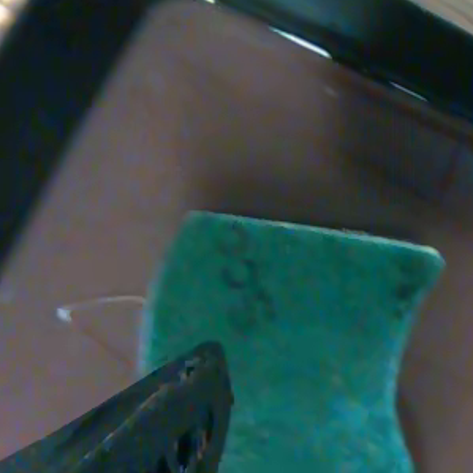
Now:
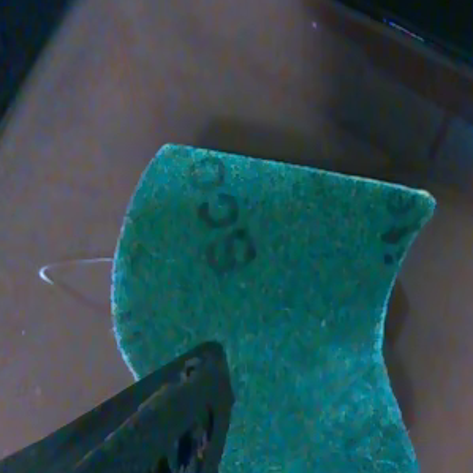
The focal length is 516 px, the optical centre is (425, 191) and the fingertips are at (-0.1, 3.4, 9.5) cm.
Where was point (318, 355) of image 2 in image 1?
[333, 409]
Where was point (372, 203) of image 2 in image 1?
[383, 262]
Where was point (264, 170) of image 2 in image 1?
[283, 235]
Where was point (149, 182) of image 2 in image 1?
[177, 248]
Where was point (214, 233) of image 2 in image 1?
[236, 295]
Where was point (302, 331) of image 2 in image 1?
[318, 386]
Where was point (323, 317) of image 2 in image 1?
[337, 372]
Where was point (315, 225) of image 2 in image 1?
[330, 285]
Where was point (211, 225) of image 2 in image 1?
[233, 287]
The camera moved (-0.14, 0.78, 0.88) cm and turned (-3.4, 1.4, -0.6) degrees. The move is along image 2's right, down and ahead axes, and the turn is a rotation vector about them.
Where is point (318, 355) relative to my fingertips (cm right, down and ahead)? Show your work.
Match in image 1: (333, 409)
Lens distortion: small
Without the rotation = (333, 409) rotated by (3.4, -1.4, 0.6) degrees = (320, 374)
Disparity in y = 374 - 355 = 19 px
Pixels from centre = 374 - 191 = 183 px
Depth = (focal length · move down - pixels from centre · move ahead) / disparity = (516 · 0.78 - 183 · 0.88) / 19 = (402.48 - 161.04) / 19 = 241.44 / 19 = 12.7 cm
Right of the camera = (x - centre x) · depth / focal length = (318 - 425) · 12.7 / 516 = -2.6 cm
Down from the camera = (y - centre y) · depth / focal length = (355 - 191) · 12.7 / 516 = 4.0 cm
Offset = (right, down, depth) - fingertips = (-2.6, 4.0, 12.7) - (-0.1, 3.4, 9.5) = (-2.5, 0.6, 3.2) cm
If I closed now, would that point be between the fingertips? no
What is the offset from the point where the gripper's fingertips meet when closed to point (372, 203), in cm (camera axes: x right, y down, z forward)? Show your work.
Match in image 1: (383, 262)
Lens distortion: small
Without the rotation = (383, 262) rotated by (3.4, -1.4, 0.6) degrees = (370, 231)
Disparity in y = 231 - 203 = 28 px
Pixels from centre = 231 - 191 = 40 px
Depth = (focal length · move down - pixels from centre · move ahead) / disparity = (516 · 0.78 - 40 · 0.88) / 28 = (402.48 - 35.2) / 28 = 367.28 / 28 = 13.1 cm
Right of the camera = (x - centre x) · depth / focal length = (372 - 425) · 13.1 / 516 = -1.3 cm
Down from the camera = (y - centre y) · depth / focal length = (203 - 191) · 13.1 / 516 = 0.3 cm
Offset = (right, down, depth) - fingertips = (-1.3, 0.3, 13.1) - (-0.1, 3.4, 9.5) = (-1.2, -3.1, 3.6) cm
If I closed now, would that point be between the fingertips? no
